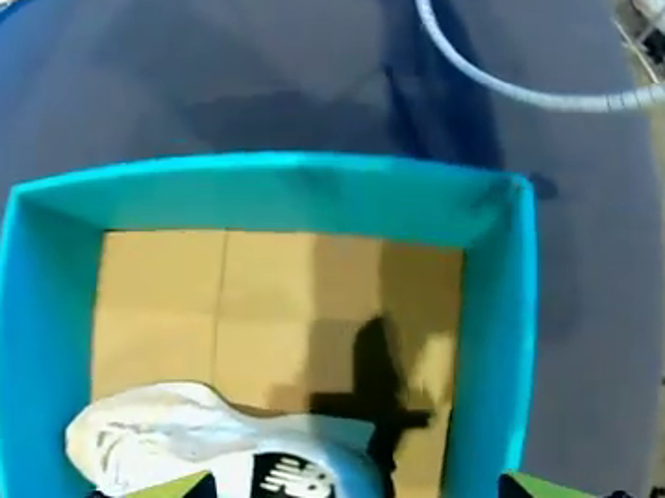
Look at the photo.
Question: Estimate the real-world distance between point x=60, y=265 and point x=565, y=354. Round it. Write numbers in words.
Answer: forty-seven centimetres

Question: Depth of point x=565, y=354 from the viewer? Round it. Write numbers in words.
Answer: thirty centimetres

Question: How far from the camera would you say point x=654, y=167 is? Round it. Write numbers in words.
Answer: thirty-four centimetres

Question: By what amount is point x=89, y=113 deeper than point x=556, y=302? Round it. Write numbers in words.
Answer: eleven centimetres

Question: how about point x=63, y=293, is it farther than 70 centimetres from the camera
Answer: no

